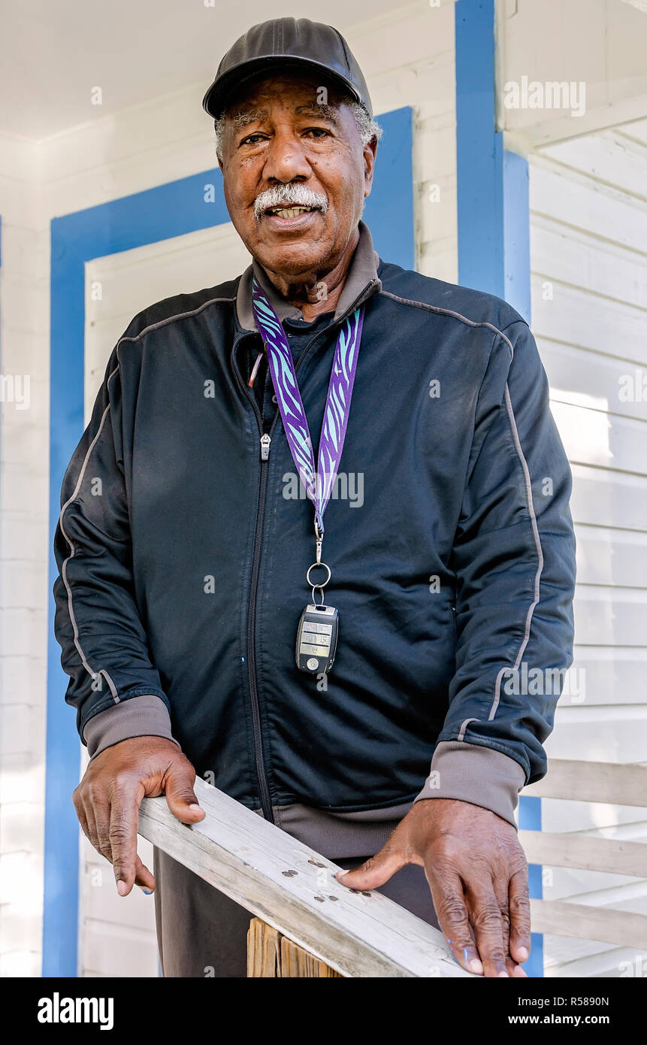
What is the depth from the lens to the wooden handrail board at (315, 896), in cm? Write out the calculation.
Edge pixels: (148, 799), (429, 977)
Real size across the view: about 35.9 cm
Size in the image = sqrt((429 - 148)^2 + (977 - 799)^2) = 333 px
Focal length: about 1040 px
Depth = focal length * real size / size in the image = 1040 * 35.9 / 333 = 112.1 cm
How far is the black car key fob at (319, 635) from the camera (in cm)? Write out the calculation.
Edge pixels: (321, 605), (314, 675)
Real size across the view: about 10.2 cm
Size in the image = sqrt((321 - 314)^2 + (675 - 605)^2) = 70 px
Depth = focal length * real size / size in the image = 1040 * 10.2 / 70 = 151.5 cm
